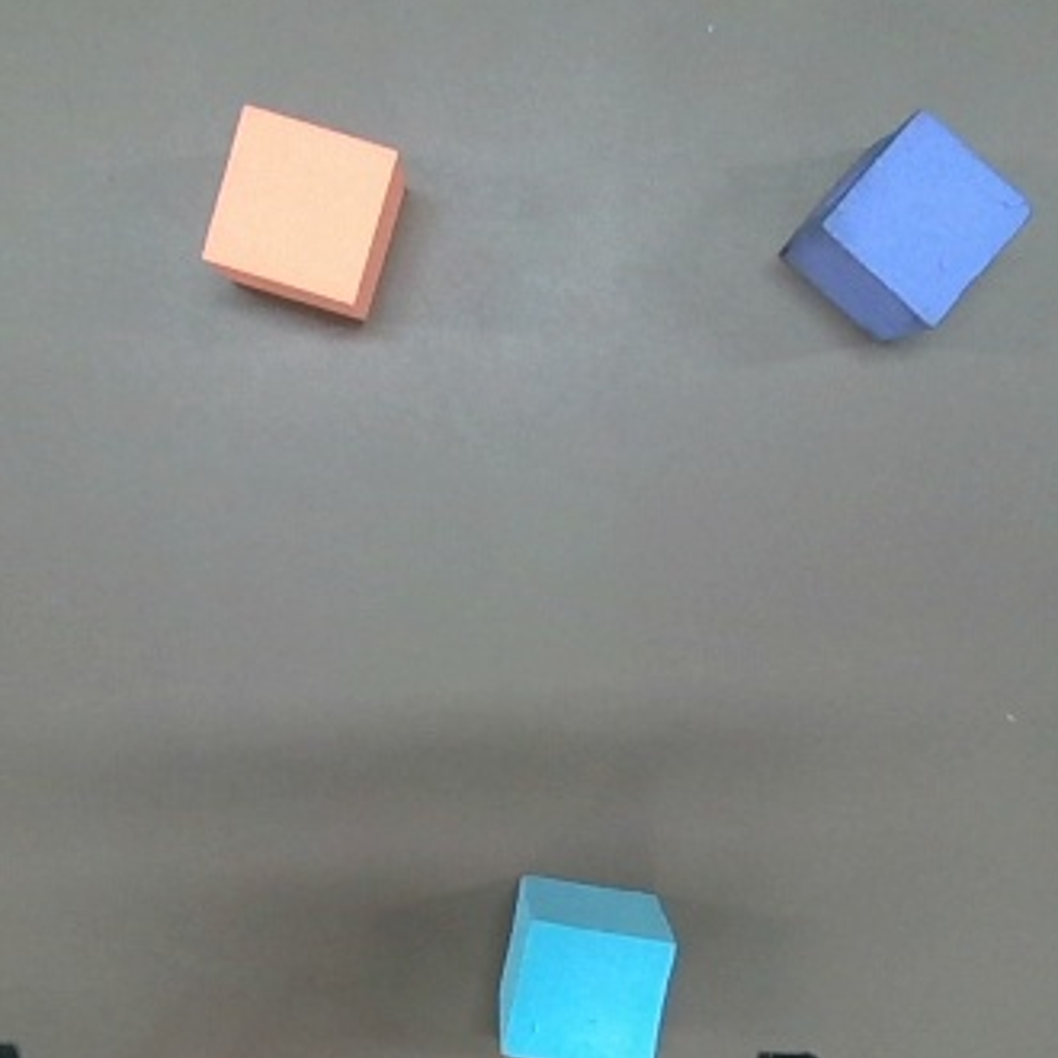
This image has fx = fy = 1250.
If a sheet slid horizontally across the camera's lens and covered the top block located at (921, 213) before the orange cube located at (309, 193), which side did it come in from, right or left? Answer: right
To tow the top block located at (921, 213) farther from the orange cube located at (309, 193), which way should the robot drag it, left or right? Answer: right
